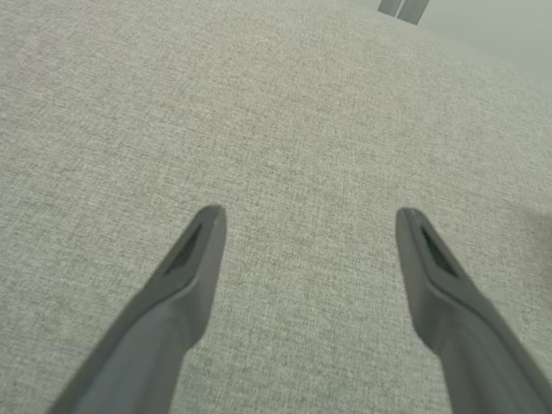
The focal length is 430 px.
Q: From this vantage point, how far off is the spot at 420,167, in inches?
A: 9
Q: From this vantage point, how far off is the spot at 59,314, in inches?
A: 6
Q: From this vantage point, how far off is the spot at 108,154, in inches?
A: 8
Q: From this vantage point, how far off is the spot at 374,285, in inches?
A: 7
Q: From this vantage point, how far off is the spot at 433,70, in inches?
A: 13
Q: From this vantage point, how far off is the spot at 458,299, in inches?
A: 3
